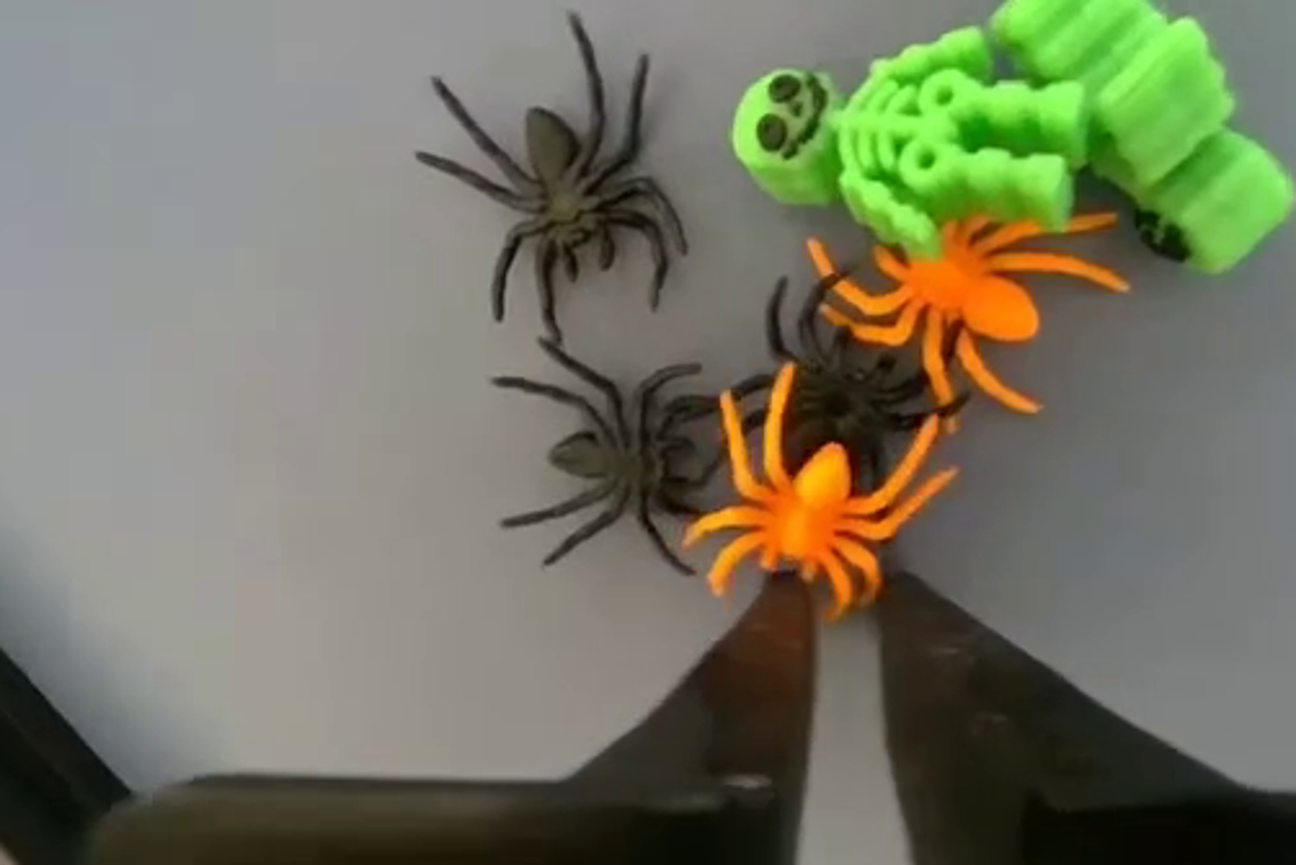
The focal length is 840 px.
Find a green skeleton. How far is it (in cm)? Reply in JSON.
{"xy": [951, 143], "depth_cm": 8.0}
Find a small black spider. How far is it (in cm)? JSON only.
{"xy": [579, 205], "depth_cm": 9.8}
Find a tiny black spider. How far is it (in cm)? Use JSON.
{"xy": [853, 391], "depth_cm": 9.8}
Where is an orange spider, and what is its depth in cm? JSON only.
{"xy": [814, 525], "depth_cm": 10.1}
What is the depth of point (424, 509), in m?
0.116
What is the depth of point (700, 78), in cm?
9.4
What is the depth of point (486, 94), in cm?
9.9
